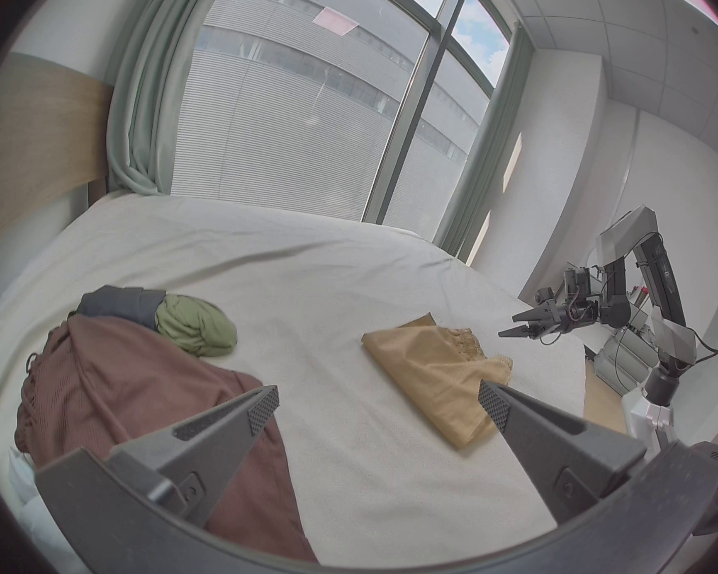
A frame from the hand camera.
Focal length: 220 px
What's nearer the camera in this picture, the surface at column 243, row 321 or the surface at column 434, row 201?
the surface at column 243, row 321

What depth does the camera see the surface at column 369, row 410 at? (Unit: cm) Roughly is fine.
28 cm

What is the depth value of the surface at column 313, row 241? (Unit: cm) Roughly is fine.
76 cm

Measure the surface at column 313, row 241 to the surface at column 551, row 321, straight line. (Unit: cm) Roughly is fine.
73 cm

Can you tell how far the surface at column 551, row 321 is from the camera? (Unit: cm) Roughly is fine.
31 cm

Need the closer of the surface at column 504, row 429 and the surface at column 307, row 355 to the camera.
the surface at column 504, row 429

